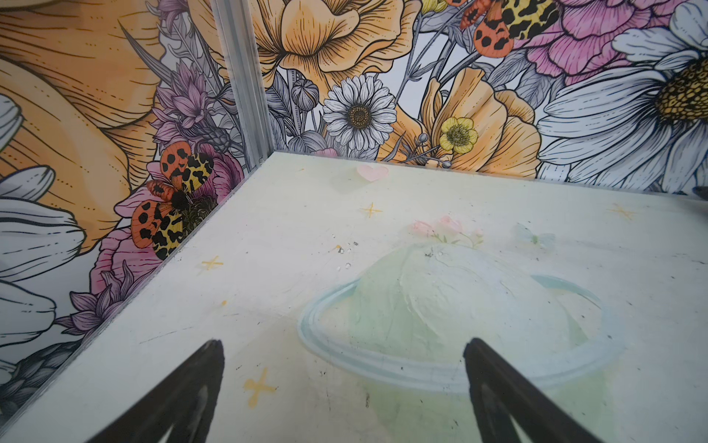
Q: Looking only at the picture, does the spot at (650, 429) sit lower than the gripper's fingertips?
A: yes
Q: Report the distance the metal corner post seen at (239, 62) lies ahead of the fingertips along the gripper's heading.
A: 403 mm
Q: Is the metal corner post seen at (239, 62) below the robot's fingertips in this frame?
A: no
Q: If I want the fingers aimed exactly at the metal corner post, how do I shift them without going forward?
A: 165 mm to the left; 112 mm up
